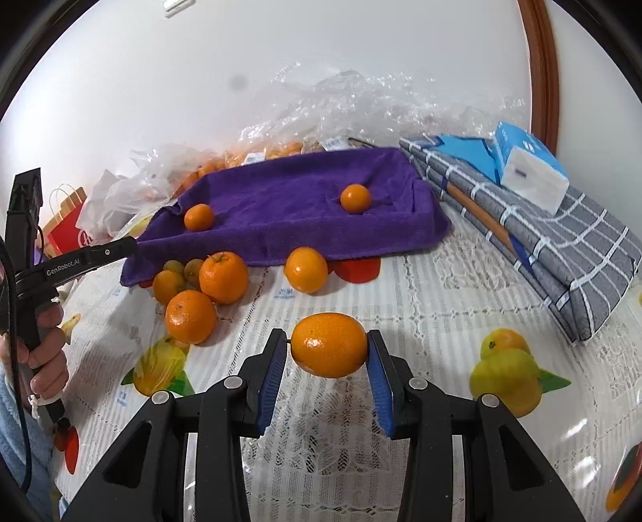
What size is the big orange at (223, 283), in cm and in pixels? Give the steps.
True size ~ 4.1 cm
Edges: (223, 251), (223, 304)
Size in pixels = 304 - 251 = 53 px
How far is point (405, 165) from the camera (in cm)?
26.4
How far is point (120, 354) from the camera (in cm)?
16.1
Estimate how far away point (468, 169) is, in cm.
22.9
